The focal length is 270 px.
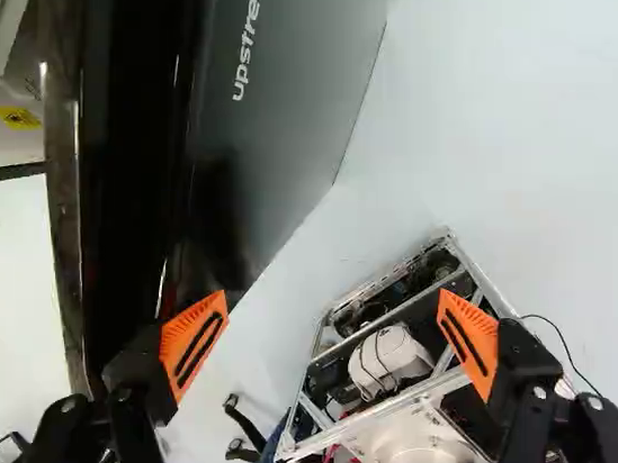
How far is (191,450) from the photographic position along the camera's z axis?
1.689 meters

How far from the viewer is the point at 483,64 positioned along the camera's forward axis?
69.2cm

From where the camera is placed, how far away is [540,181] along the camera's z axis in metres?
0.742

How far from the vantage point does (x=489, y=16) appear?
0.656 metres

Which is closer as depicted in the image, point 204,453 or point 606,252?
point 606,252

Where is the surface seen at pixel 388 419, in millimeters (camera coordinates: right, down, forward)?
(133, 313, 424)

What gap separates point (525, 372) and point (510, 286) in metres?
0.978

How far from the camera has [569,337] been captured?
87.2 cm

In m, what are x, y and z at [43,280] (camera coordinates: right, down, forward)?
(-1.307, 0.244, 1.414)

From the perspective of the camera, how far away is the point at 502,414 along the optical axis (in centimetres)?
10.4

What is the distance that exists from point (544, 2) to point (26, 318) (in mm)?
2585

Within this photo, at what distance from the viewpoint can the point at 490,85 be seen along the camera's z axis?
70.3 centimetres

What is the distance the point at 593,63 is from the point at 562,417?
97.9cm

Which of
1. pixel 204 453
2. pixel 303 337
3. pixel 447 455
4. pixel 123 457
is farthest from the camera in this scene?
pixel 204 453

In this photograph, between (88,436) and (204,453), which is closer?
(88,436)

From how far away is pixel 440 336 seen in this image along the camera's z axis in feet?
1.866

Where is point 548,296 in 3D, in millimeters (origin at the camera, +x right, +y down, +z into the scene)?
(823, 223, 841)

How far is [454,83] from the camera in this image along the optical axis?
0.723 metres

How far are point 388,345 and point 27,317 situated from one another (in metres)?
2.018

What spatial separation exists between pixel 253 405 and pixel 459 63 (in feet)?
5.445

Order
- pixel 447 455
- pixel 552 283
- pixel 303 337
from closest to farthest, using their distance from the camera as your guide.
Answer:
1. pixel 447 455
2. pixel 552 283
3. pixel 303 337

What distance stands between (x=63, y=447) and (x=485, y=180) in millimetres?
953

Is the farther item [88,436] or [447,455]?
[447,455]
